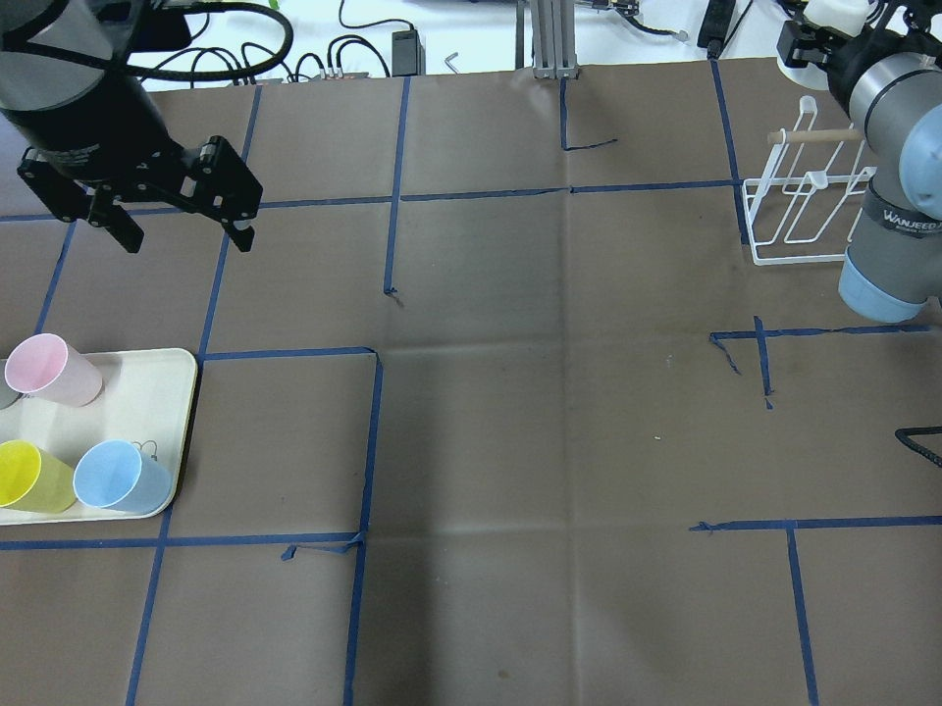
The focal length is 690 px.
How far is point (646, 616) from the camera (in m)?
0.74
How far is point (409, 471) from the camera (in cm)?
82.7
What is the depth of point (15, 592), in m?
0.80
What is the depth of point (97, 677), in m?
0.75
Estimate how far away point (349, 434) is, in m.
0.85
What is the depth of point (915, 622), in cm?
72.7
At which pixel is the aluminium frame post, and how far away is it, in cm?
(552, 22), 97.5 cm
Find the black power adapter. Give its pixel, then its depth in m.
(408, 57), 1.193 m
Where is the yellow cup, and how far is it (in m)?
(14, 474), 0.806 m
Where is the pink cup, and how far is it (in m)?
(37, 365), 0.860 m
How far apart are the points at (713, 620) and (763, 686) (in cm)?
7.9
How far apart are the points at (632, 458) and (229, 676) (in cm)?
50.5
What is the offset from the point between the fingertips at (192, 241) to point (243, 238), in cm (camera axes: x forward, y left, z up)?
-1.5, -4.8, 0.0
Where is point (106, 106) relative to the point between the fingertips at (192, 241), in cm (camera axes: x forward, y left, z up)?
-15.1, -2.8, 5.6
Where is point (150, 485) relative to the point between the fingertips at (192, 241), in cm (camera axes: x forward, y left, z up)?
21.9, 16.3, -24.1
